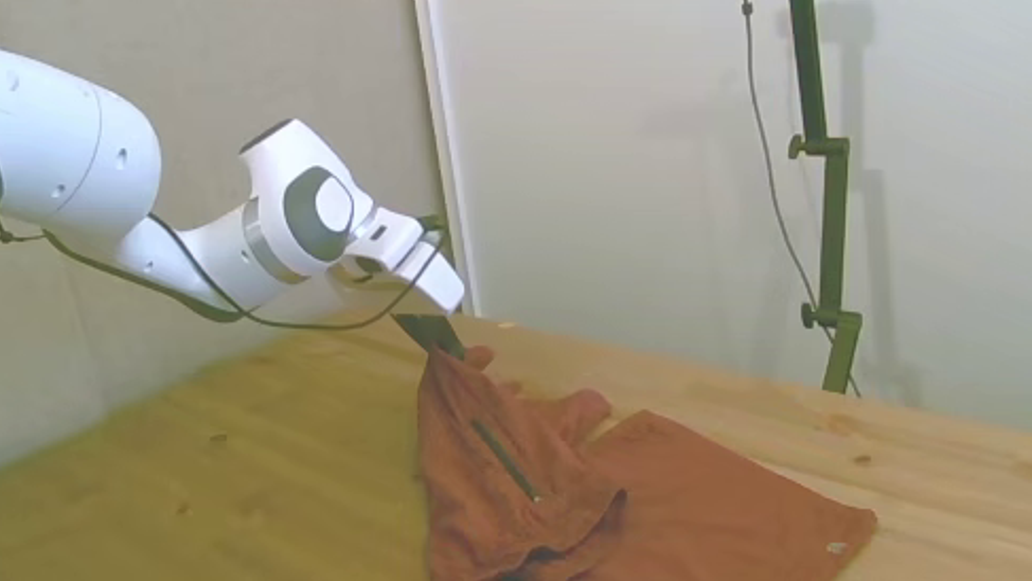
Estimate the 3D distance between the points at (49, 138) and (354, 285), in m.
0.471
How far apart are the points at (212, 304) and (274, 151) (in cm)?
15.9
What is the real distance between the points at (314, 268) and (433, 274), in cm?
13.2
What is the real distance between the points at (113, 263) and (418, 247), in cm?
29.6
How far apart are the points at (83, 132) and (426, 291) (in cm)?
39.2
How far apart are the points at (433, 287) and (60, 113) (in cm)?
41.3
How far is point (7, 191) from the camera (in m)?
0.538
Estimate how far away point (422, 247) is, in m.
0.874
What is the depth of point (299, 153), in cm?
82.9
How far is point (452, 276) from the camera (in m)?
0.882
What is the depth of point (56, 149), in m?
0.545
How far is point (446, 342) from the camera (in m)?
0.970
